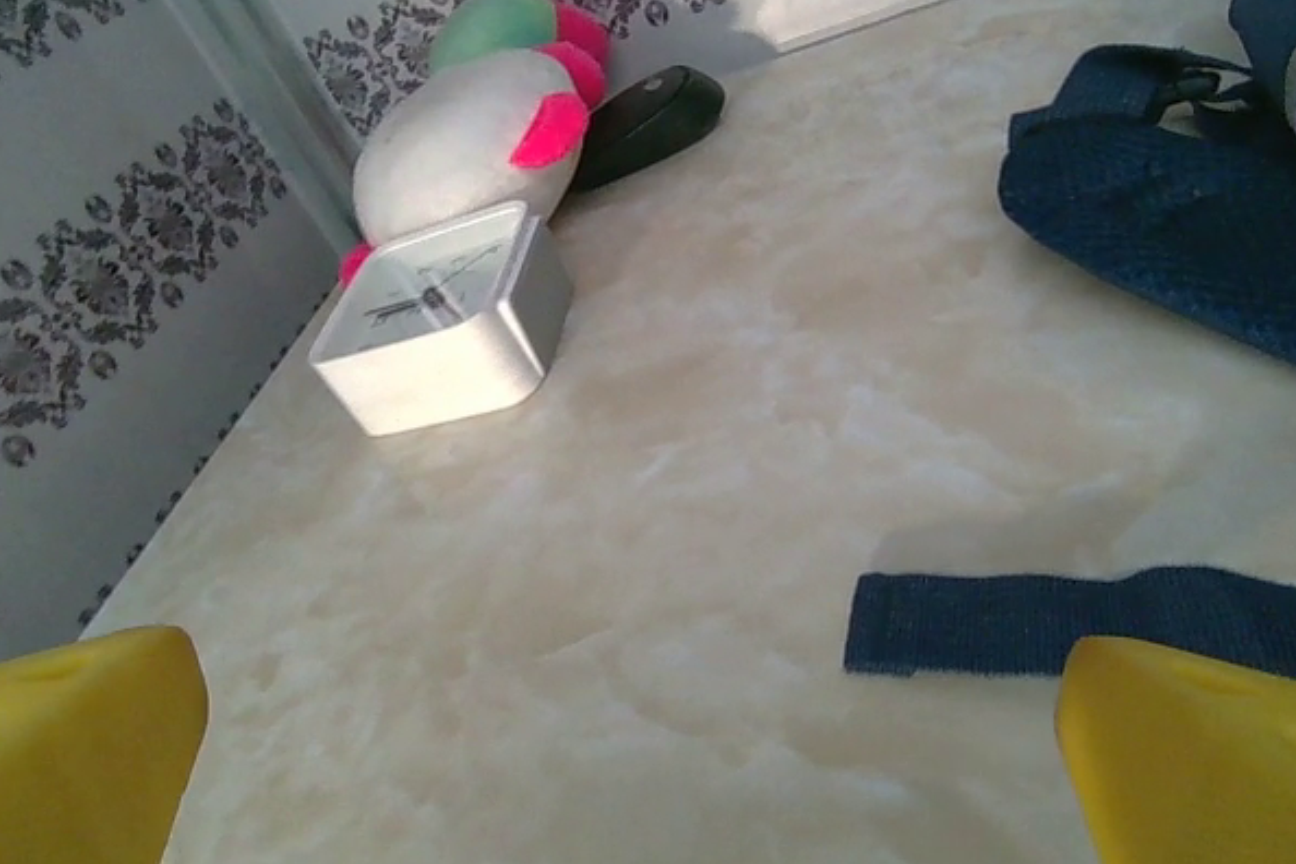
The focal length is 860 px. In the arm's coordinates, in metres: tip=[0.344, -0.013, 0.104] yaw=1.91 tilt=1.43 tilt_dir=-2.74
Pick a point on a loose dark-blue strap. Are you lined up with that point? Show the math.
Loose dark-blue strap: pixel (1028, 620)
Going straight down, the gripper lands: below the picture
Gap right in the picture ≈ 0.056 m
Gap up in the picture ≈ 0.056 m
Picture right, in the arm's axes = (cos(yaw), sin(yaw)) = (cos(1.91), sin(1.91)) = (-0.333, 0.943)
Picture up, in the arm's axes = (-sin(yaw), cos(yaw)) = (-0.943, -0.333)
Move = gap right × picture right + gap up × picture up = 0.056 × (-0.333, 0.943) + 0.056 × (-0.943, -0.333) = (-0.071, 0.034) m
New position = tip + move = (0.344, -0.013) + (-0.071, 0.034) = (0.273, 0.021) m
Length of the move = √((-0.071)² + 0.034²) = 0.079 m
Lined up (within 0.02 m)? 0.079 ≥ 0.02, so no
